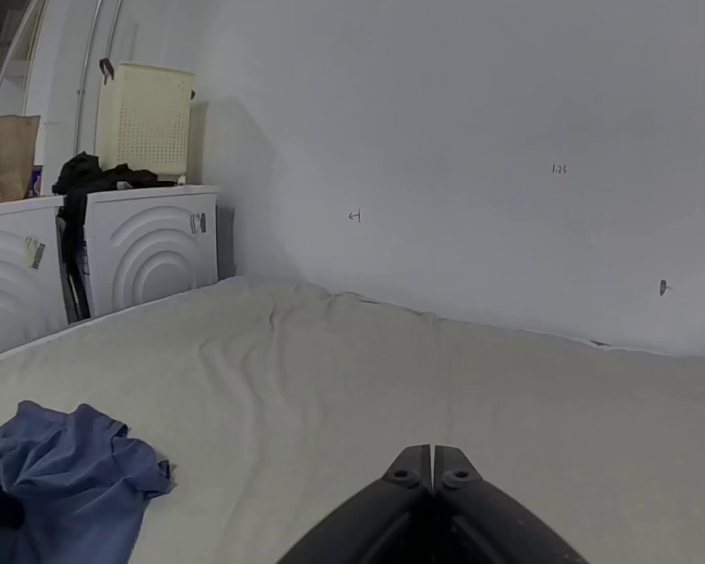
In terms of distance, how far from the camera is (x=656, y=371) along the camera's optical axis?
674mm

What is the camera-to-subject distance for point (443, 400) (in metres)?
0.625

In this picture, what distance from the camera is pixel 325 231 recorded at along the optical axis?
53.53 inches

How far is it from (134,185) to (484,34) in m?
1.251

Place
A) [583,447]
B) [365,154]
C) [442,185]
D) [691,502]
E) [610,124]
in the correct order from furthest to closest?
1. [365,154]
2. [442,185]
3. [610,124]
4. [583,447]
5. [691,502]

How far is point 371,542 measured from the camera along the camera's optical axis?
0.213 ft

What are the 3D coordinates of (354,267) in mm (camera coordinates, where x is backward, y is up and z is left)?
(-1316, 48, -6)

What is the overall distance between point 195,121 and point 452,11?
1290 millimetres

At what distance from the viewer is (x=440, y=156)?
1083 mm

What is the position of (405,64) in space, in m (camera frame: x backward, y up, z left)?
(-1.088, 0.696, -0.140)

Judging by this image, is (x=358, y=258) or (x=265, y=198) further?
(x=265, y=198)

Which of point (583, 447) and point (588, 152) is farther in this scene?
point (588, 152)

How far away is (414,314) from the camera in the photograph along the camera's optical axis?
1084mm

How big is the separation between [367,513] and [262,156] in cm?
155.5

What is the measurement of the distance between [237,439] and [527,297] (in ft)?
2.796

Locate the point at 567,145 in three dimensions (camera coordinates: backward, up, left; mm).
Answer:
(-874, 379, -567)

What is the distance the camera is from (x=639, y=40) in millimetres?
692

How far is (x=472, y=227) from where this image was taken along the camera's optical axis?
106.7 cm

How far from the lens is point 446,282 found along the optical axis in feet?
3.737

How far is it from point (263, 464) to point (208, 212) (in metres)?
1.196

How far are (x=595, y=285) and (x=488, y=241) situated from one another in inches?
13.17

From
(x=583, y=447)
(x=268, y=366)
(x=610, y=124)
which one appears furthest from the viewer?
(x=610, y=124)

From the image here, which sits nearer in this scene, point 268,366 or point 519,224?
point 268,366
